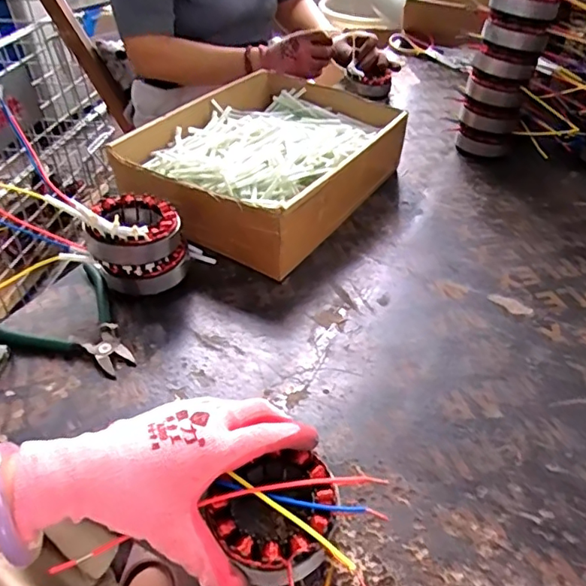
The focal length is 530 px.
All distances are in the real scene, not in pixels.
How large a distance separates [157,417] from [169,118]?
416 millimetres

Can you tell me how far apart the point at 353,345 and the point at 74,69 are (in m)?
1.08

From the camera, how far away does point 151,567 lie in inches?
26.67

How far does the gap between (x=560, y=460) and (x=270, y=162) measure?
0.40 metres

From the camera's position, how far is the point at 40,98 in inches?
48.05

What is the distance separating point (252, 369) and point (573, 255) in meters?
0.41

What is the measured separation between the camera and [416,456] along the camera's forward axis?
0.42m

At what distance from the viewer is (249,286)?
0.57 metres

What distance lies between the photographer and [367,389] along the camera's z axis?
0.47m

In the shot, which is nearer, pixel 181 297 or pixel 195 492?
pixel 195 492

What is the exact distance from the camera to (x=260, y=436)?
35.2 cm

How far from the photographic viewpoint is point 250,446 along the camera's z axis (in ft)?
1.13

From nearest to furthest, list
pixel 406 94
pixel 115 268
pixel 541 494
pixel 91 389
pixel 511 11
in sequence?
pixel 541 494
pixel 91 389
pixel 115 268
pixel 511 11
pixel 406 94

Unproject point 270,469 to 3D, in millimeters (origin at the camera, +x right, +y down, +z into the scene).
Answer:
(-16, 124, 383)

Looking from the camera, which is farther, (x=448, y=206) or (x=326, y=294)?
(x=448, y=206)

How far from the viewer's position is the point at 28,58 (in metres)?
1.15

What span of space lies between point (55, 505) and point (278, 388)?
200mm

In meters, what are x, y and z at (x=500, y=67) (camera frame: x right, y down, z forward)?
(0.285, -0.310, 0.697)

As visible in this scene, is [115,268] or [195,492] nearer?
[195,492]

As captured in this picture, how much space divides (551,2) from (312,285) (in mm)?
483

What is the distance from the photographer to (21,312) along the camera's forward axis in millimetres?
547

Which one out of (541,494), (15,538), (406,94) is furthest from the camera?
(406,94)

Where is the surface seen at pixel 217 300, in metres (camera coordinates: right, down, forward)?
(-0.076, 0.007, 0.548)
